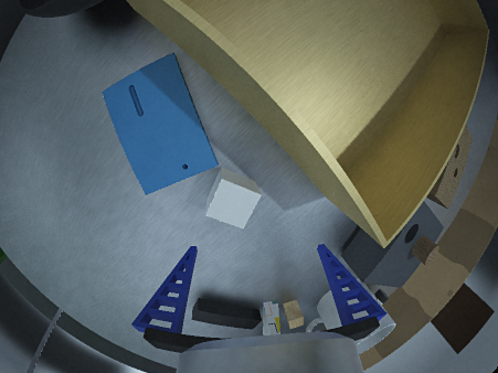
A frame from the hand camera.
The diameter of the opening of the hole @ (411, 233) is 1 inch.
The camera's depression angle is 68°.
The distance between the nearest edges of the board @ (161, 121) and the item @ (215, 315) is 6 inches.
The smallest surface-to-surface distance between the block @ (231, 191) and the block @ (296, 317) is 7 inches.
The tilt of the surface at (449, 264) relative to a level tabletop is 90°.
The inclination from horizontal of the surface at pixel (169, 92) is 0°.
